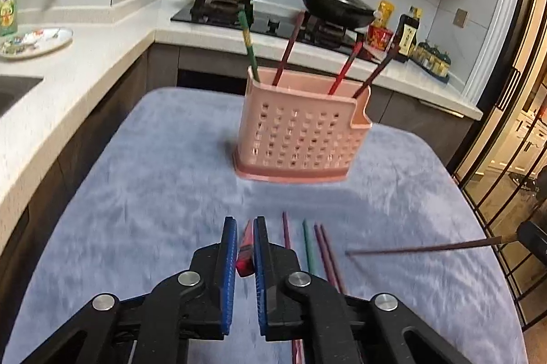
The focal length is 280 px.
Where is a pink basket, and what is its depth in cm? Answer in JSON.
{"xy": [298, 134], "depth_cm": 36.0}
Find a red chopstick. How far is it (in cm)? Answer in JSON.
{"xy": [293, 40], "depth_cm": 34.8}
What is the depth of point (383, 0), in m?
1.140
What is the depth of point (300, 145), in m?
0.373
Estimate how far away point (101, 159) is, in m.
0.374
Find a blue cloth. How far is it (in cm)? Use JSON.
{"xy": [158, 194], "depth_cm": 34.8}
